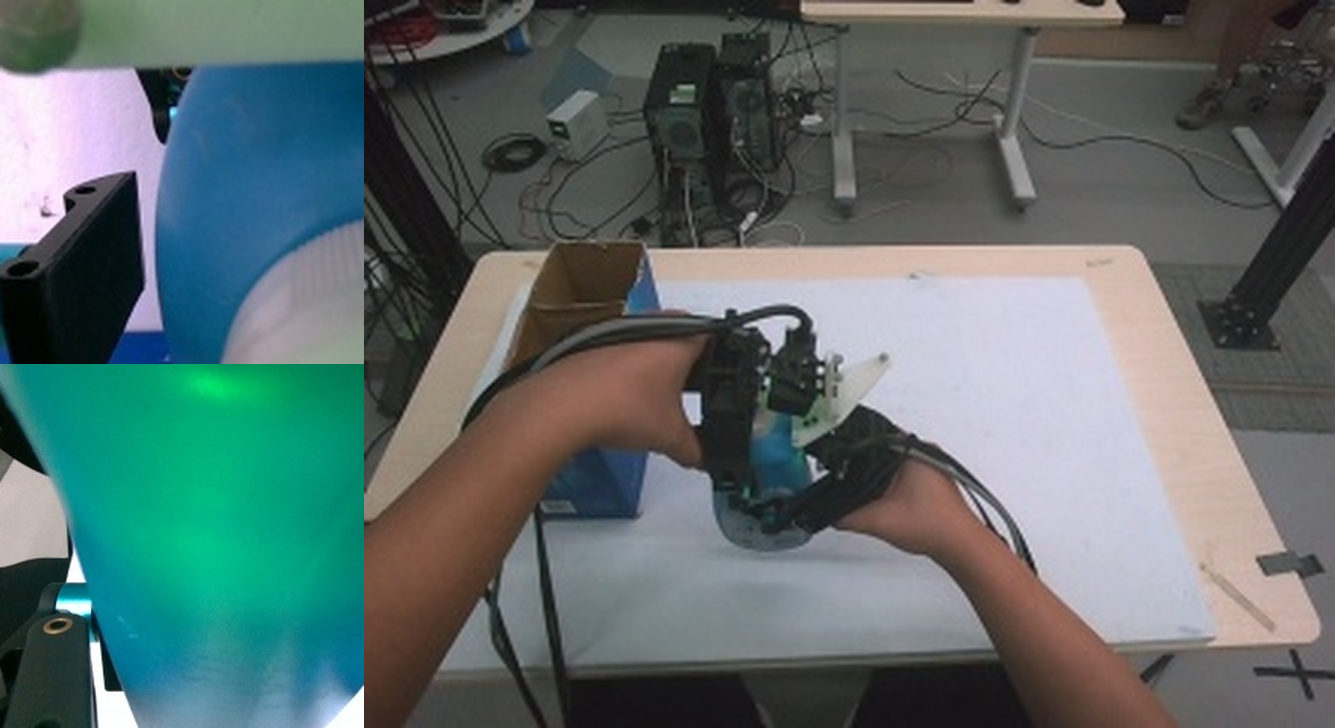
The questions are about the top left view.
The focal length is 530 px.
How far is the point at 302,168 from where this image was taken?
7.5cm

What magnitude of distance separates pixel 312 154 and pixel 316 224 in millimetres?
10

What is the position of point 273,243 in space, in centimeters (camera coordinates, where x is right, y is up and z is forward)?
(1.3, -0.9, 7.5)

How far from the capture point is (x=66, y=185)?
0.310 meters

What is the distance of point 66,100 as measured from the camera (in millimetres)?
295

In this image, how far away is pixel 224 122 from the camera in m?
0.083

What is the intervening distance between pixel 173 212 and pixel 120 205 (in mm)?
33

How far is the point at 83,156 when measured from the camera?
30.2cm

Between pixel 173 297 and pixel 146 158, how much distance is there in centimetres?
21.3

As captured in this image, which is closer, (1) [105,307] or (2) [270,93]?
(2) [270,93]

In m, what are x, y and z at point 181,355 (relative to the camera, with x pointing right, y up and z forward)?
(0.000, -0.028, 0.086)

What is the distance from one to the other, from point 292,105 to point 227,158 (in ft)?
0.042

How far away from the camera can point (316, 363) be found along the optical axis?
0.053 meters

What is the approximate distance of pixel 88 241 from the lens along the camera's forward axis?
102 millimetres

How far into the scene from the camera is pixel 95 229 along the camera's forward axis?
10.6 centimetres

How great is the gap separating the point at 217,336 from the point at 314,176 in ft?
0.091

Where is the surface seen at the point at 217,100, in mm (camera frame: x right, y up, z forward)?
(6, 13, 85)

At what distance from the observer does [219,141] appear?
8.3cm
